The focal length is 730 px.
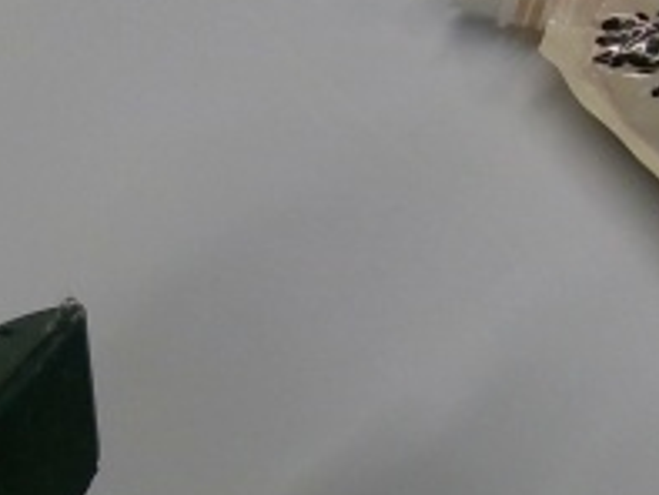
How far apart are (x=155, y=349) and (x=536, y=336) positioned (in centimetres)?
8.5

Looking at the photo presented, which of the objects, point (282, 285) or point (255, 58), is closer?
point (282, 285)

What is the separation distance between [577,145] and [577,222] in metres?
0.024

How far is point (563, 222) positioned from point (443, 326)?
3.9cm

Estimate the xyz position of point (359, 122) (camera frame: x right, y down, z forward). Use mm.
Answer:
(8, -33, 198)

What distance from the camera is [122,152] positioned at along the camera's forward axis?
20.6 cm

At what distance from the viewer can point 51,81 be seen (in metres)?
0.229

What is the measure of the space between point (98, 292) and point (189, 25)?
0.328 feet

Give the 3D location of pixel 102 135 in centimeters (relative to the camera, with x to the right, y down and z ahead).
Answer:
(-6.6, -3.2, 21.1)

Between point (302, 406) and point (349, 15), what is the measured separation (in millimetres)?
127

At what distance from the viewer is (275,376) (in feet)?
0.517

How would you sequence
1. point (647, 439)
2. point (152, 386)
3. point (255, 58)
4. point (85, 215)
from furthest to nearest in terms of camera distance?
point (255, 58) → point (85, 215) → point (152, 386) → point (647, 439)

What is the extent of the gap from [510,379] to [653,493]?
0.034m

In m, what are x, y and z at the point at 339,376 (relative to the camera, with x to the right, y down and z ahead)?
(0.002, 0.028, 0.155)

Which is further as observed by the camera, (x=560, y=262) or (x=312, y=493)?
(x=560, y=262)

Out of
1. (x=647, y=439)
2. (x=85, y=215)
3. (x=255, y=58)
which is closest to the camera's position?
(x=647, y=439)

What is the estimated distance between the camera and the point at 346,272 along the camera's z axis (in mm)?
171

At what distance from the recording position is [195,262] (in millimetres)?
179

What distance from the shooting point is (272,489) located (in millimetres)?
143

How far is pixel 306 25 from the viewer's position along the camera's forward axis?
22.6cm

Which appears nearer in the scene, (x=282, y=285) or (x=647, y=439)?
(x=647, y=439)

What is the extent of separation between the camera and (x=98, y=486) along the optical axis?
148mm

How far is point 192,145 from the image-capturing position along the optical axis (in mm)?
203
